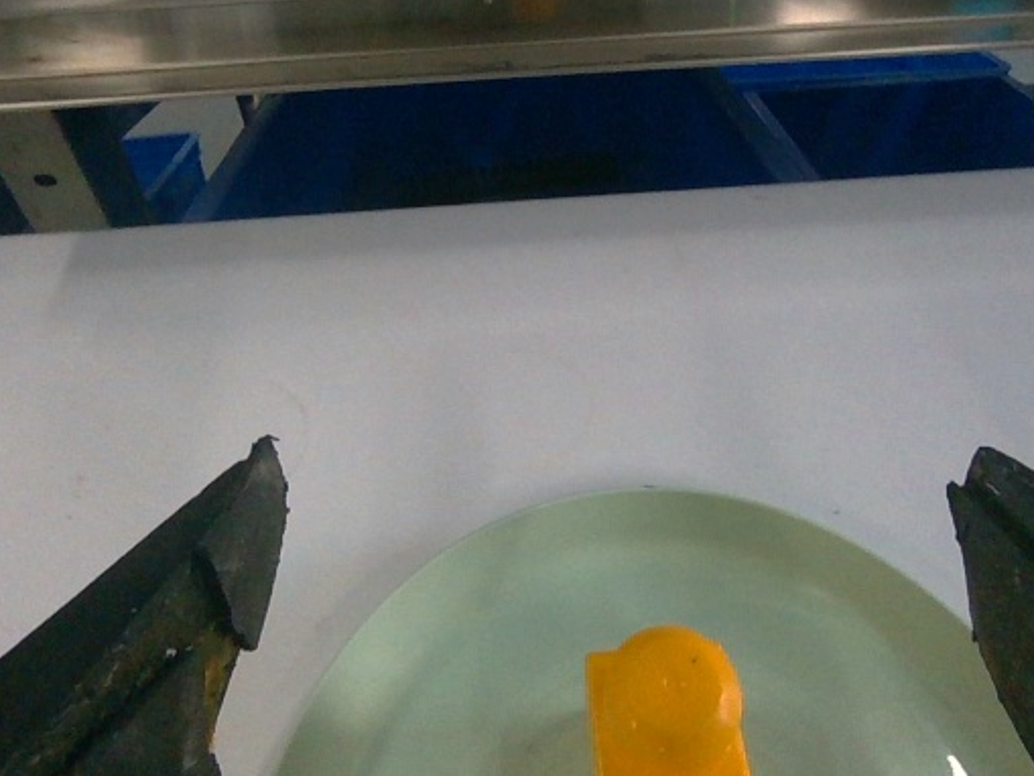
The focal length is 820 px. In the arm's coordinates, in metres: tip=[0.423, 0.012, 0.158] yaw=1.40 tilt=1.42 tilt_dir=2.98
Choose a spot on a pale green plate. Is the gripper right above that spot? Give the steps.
Pale green plate: at (458, 683)
Spot straight below the gripper: (607, 747)
Gap right in the image: about -0.034 m
Gap up in the image: about 0.035 m
Image right, in the arm's axes = (cos(yaw), sin(yaw)) = (cos(1.40), sin(1.40)) = (0.170, 0.985)
Image up, in the arm's axes = (-sin(yaw), cos(yaw)) = (-0.985, 0.170)
Move = gap right * image right + gap up * image up = -0.034 * (0.170, 0.985) + 0.035 * (-0.985, 0.170) = (-0.040, -0.028) m
Goal = tip + move = (0.423, 0.012) + (-0.040, -0.028) = (0.383, -0.016) m
Length of the move = sqrt((-0.040)^2 + (-0.028)^2) = 0.049 m
Lined up (within 0.02 m)? 0.049 >= 0.02, so no
